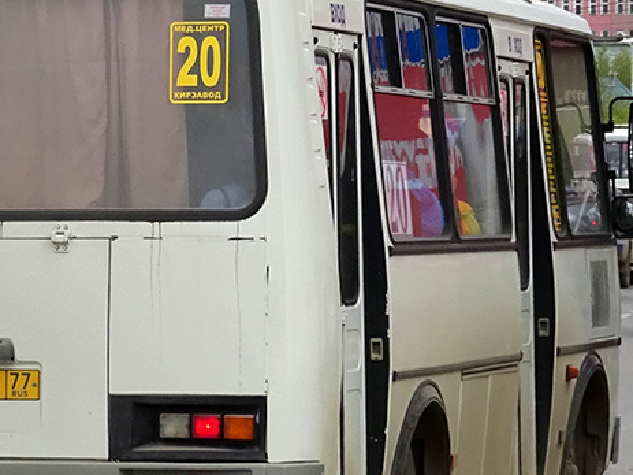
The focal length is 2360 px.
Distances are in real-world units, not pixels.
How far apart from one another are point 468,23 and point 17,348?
119 inches

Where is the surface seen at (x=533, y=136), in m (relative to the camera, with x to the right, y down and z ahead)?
(1.00, -0.47, 10.95)

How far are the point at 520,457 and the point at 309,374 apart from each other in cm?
300

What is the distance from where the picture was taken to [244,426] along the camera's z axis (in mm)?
7764

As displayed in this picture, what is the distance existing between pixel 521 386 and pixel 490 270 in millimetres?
738

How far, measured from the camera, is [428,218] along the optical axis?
30.5 feet

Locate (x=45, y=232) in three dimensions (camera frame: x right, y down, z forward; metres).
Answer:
(-0.91, -0.02, 7.92)

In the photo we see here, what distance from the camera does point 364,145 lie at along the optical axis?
864cm

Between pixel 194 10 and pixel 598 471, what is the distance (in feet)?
16.4

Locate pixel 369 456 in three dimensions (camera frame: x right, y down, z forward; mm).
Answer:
(190, 783, 8482)

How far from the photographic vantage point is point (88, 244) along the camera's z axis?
790 centimetres

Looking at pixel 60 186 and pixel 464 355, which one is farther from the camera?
pixel 464 355

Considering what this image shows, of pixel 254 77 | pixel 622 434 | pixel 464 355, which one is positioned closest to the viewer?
pixel 254 77

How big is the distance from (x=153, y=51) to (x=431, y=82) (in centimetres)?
178

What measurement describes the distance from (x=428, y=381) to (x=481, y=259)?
38.9 inches

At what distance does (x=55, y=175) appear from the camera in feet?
26.2

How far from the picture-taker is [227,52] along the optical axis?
8.00 metres

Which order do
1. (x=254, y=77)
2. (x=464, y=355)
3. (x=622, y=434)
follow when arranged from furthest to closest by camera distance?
(x=622, y=434) → (x=464, y=355) → (x=254, y=77)

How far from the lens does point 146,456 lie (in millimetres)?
7796

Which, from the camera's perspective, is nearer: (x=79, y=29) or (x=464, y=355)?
(x=79, y=29)

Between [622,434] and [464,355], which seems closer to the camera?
[464,355]

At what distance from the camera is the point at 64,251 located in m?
7.91

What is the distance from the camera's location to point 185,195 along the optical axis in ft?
25.9
